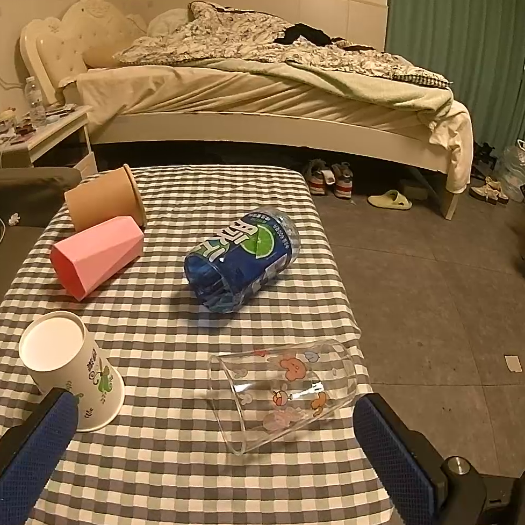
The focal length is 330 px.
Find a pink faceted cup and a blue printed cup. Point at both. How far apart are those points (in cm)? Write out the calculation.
Pink faceted cup: at (99, 256), depth ~ 32.0 cm
Blue printed cup: at (244, 266), depth ~ 29.3 cm
Gap across the image ~ 14.4 cm
Depth gap = 32.0 - 29.3 = 2.7 cm
Total distance = sqrt(gap across the image**2 + depth gap**2) = sqrt(14.4**2 + 2.7**2) = 14.7 cm
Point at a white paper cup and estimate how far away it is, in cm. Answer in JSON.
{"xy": [75, 371], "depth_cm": 20.4}
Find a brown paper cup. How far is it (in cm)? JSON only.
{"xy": [105, 199], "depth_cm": 36.4}
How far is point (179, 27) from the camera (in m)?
1.401
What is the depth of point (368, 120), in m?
1.159
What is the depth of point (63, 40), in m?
1.184
